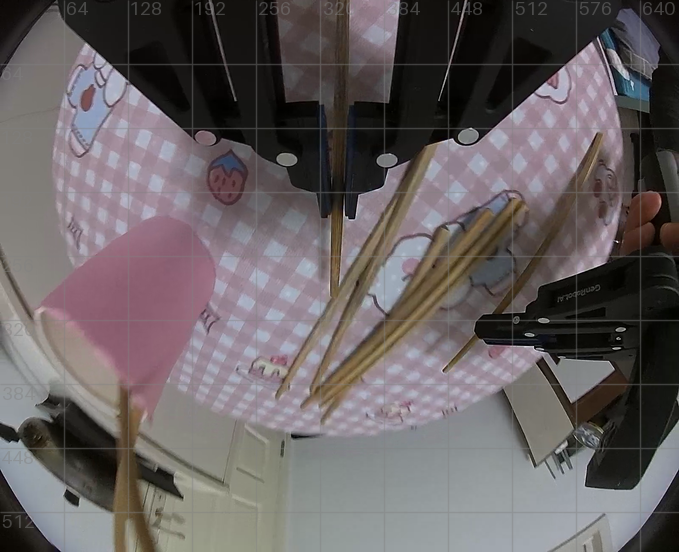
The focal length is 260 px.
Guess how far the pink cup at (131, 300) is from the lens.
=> 0.090m
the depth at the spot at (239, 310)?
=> 0.188m
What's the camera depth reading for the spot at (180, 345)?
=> 0.128m
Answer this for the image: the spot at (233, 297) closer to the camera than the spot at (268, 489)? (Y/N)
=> Y
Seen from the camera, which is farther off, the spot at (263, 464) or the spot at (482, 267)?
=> the spot at (263, 464)
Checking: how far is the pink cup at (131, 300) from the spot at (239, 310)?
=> 0.101m
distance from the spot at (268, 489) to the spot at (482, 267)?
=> 1.528m
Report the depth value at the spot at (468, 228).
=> 0.155m
